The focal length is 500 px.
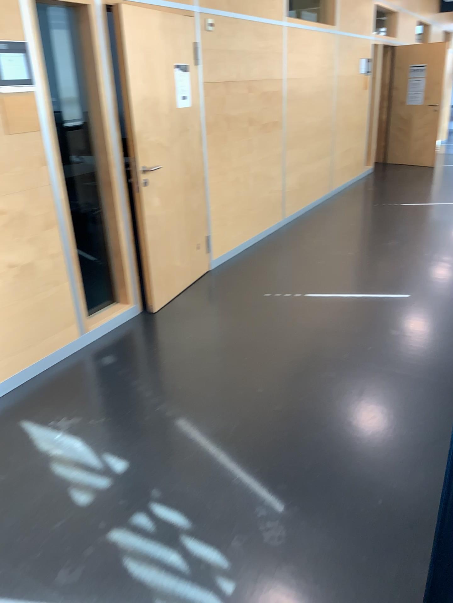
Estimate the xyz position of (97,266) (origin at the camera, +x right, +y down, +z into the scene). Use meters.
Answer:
(-0.89, -0.20, 3.47)

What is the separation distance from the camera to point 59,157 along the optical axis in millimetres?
2877

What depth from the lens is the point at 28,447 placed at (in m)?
2.37

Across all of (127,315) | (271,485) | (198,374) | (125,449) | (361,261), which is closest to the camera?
(271,485)

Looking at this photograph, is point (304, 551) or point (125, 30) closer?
point (304, 551)

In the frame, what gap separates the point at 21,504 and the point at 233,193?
338 centimetres

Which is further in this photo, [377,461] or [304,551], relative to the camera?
[377,461]

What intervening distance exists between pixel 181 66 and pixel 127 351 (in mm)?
2149

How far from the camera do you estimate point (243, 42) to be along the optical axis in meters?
4.41

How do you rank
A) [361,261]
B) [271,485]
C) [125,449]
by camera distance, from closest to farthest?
[271,485], [125,449], [361,261]

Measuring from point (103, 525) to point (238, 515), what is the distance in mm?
518

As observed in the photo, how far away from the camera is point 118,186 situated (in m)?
3.39

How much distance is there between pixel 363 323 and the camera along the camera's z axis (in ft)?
11.3

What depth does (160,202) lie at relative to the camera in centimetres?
370

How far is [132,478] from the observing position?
216 cm

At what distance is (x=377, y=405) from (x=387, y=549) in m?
0.88

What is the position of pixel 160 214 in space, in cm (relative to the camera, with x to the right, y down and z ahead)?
(-48, -60, 372)

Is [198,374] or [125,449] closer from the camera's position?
[125,449]

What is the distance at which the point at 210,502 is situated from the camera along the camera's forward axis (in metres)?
2.02

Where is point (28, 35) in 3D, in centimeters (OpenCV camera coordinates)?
(-101, -133, 257)

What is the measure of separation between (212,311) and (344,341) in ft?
3.32

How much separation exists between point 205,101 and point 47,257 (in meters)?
2.03

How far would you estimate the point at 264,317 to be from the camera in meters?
3.56
